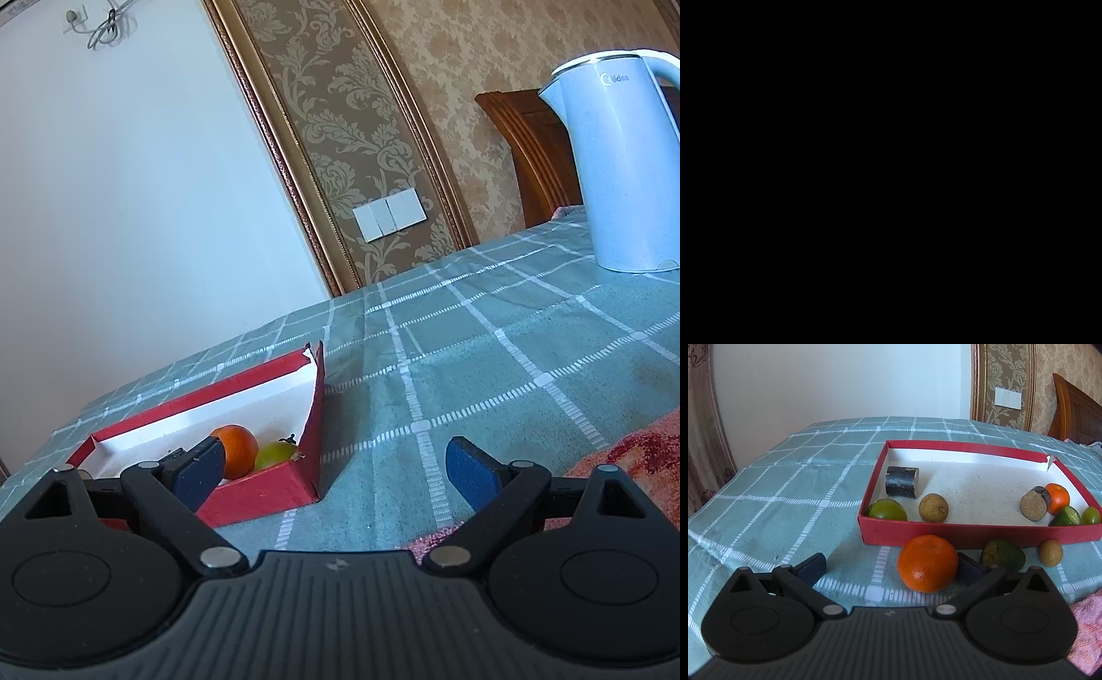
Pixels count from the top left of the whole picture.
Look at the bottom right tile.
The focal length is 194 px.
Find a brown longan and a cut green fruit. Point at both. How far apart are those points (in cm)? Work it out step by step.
Brown longan: at (934, 507), depth: about 17.0 cm
Cut green fruit: at (1004, 554), depth: about 12.1 cm
Offset across the image: about 5.6 cm
Depth offset = 17.0 - 12.1 = 4.9 cm
Straight-line distance = sqrt(offset across the image^2 + depth offset^2) = sqrt(5.6^2 + 4.9^2) = 7.4 cm
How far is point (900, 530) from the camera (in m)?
0.149
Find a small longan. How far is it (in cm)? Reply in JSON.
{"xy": [1051, 553], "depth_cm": 12.2}
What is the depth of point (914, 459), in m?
0.294
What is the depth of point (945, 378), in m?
0.681
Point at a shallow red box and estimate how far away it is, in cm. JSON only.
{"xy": [972, 531], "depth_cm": 13.8}
